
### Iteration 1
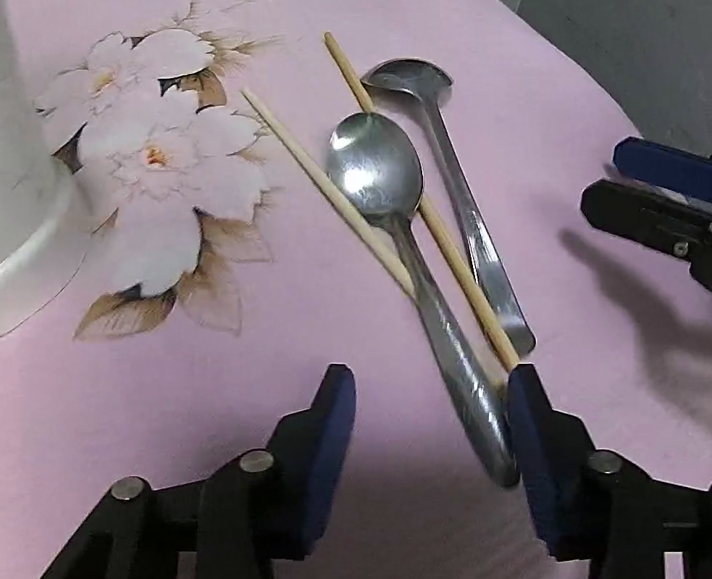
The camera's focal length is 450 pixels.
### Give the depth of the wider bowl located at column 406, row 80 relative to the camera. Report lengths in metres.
0.187m


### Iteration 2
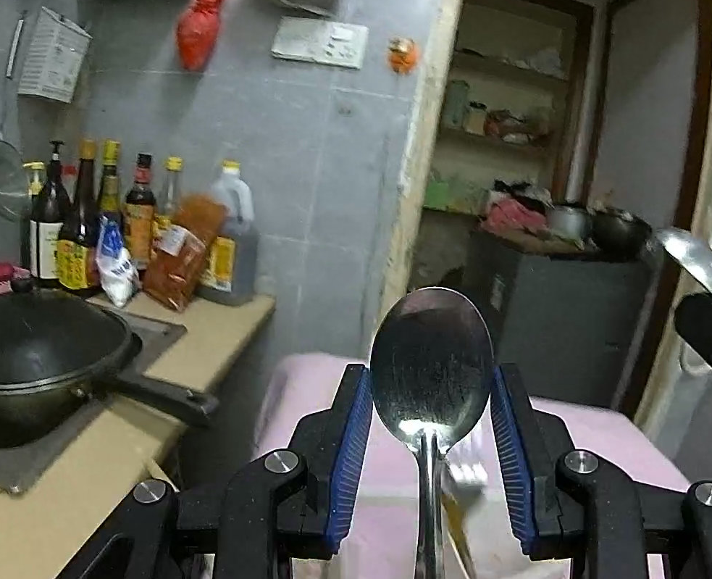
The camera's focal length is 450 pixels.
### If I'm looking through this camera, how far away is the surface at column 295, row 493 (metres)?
0.079m

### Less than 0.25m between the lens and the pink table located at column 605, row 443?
no

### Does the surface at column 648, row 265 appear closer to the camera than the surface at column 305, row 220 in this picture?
no


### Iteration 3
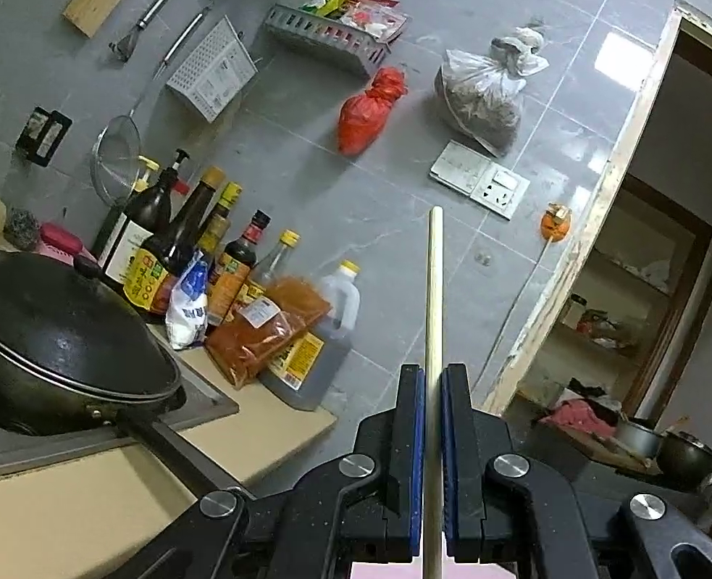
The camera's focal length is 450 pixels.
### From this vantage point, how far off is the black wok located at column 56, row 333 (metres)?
0.350m

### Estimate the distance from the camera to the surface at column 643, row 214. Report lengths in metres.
1.900m

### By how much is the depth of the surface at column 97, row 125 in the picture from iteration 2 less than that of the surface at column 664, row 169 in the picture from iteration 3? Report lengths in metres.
0.885m

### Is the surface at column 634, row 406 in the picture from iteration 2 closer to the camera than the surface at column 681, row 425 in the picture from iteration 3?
yes

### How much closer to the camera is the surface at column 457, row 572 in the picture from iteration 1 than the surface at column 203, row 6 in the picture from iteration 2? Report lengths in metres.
0.591m

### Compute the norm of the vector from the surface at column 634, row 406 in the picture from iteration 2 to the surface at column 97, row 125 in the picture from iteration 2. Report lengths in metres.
1.492m

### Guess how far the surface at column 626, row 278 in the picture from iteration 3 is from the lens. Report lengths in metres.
1.897m

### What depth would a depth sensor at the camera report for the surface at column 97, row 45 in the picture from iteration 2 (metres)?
0.761m

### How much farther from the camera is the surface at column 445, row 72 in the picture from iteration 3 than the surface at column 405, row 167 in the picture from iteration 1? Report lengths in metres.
0.551m

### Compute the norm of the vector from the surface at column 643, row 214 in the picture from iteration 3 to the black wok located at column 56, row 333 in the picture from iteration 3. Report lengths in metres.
2.366m

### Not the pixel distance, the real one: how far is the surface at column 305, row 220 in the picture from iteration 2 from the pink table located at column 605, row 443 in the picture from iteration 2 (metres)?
0.642m

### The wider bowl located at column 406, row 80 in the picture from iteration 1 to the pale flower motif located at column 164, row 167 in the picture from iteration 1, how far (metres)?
0.113m

